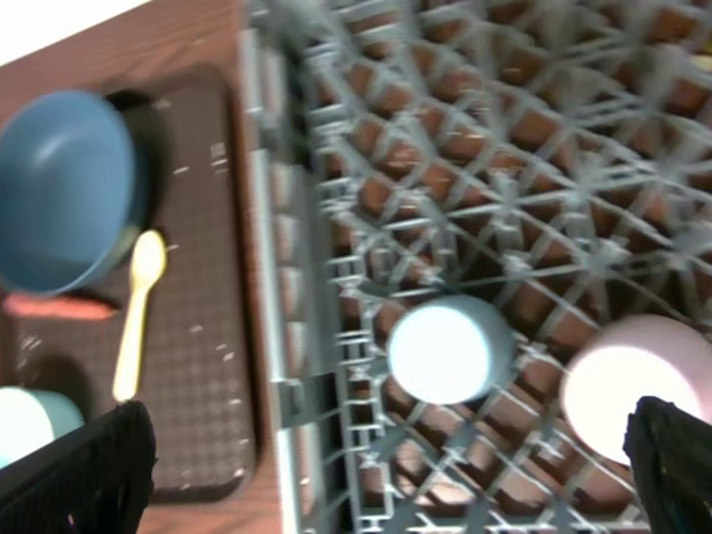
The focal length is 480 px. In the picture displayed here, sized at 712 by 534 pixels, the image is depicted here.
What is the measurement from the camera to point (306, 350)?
1.147ft

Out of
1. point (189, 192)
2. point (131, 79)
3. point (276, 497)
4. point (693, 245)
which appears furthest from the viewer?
point (131, 79)

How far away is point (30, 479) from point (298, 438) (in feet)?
0.892

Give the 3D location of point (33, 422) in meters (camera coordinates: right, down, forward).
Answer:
(-0.319, 0.154, 0.491)

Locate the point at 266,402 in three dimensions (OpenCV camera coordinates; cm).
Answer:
(-7.7, 11.8, 42.5)

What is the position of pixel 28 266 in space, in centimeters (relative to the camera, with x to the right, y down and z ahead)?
(-33.1, -0.1, 50.2)

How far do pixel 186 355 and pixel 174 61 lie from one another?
300 mm

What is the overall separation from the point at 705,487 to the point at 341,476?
34.1 cm

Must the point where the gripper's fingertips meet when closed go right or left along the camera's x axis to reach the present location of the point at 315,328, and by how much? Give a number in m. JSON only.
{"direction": "left", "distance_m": 0.035}

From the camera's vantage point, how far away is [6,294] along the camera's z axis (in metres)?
0.545

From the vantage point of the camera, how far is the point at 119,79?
52.7 centimetres

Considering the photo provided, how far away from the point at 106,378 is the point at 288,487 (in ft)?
0.898

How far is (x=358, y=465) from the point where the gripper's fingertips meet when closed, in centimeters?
30.9

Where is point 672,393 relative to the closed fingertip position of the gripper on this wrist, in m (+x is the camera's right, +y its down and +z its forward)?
(0.142, 0.024, 0.119)

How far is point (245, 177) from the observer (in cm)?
46.0

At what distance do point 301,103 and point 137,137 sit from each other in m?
0.203

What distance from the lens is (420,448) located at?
0.364m

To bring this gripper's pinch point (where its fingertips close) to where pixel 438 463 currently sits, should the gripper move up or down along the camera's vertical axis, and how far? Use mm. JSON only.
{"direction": "down", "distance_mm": 113}

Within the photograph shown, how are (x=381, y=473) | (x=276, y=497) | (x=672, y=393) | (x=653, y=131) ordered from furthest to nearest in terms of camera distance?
(x=276, y=497)
(x=381, y=473)
(x=653, y=131)
(x=672, y=393)

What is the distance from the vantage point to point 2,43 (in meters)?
0.561

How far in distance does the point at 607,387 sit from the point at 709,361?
0.065m

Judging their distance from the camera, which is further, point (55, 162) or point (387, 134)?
point (55, 162)

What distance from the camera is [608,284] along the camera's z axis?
0.334 m

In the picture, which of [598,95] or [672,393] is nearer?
[672,393]

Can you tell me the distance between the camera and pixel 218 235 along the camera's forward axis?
458 millimetres

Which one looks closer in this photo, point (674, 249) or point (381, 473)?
point (674, 249)

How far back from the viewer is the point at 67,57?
1.833 ft
